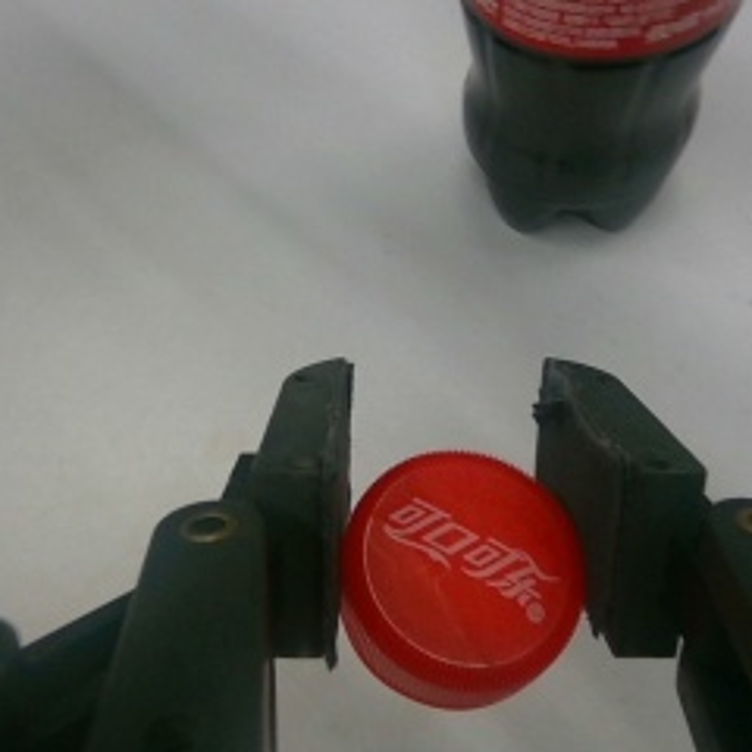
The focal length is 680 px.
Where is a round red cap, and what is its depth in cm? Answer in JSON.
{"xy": [462, 565], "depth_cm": 7.0}
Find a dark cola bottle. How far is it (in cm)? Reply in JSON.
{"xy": [581, 86], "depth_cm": 14.7}
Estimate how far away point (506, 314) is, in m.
0.191
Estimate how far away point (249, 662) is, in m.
0.048
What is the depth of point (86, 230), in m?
0.223
